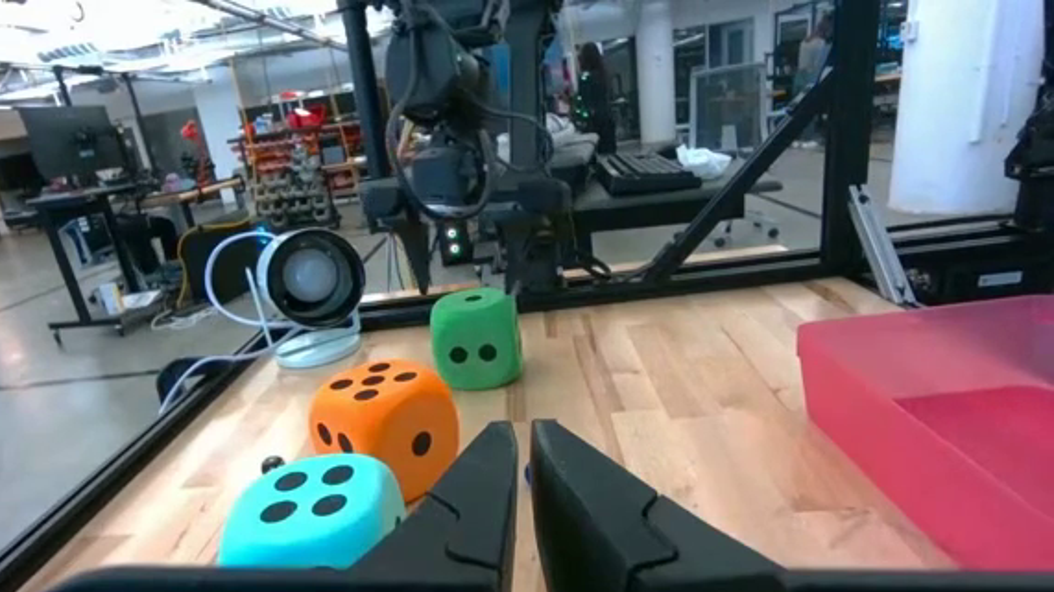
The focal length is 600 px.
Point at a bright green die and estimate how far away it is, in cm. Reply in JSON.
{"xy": [473, 314], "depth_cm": 53.7}
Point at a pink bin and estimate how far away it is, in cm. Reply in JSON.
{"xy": [929, 378], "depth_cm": 44.2}
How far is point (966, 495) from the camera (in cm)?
26.5
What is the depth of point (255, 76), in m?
4.592
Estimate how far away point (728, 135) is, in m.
3.995
